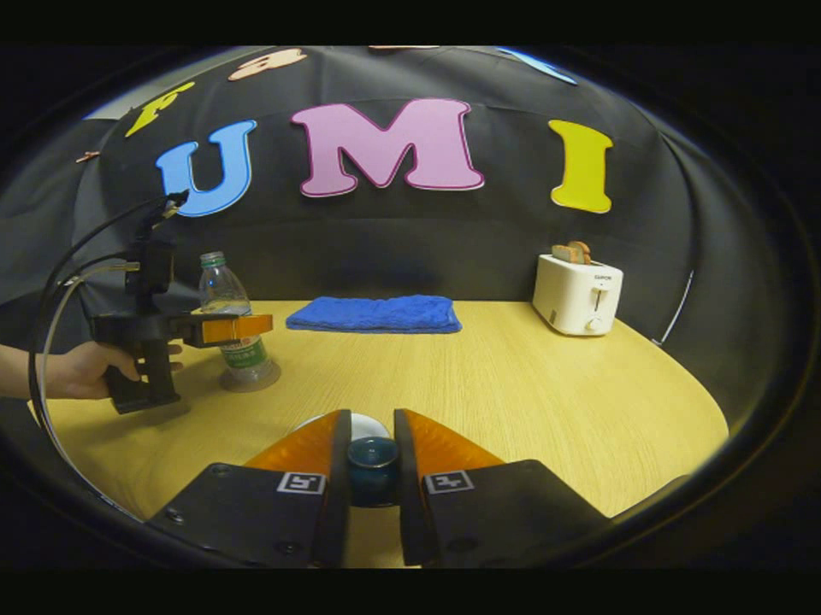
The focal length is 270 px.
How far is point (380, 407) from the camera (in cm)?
32.3
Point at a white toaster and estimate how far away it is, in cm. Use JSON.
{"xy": [575, 295], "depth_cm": 39.7}
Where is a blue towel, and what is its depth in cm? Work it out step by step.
Pixel: (420, 313)
Edges: (292, 314), (454, 314)
Apparent span = 454 − 292 = 162 px
True span ≈ 36.2 cm
Depth = focal length × true span / apparent span = 270 × 36.2 / 162 = 60.3 cm
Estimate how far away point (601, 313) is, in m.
0.384
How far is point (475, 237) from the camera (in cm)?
56.5
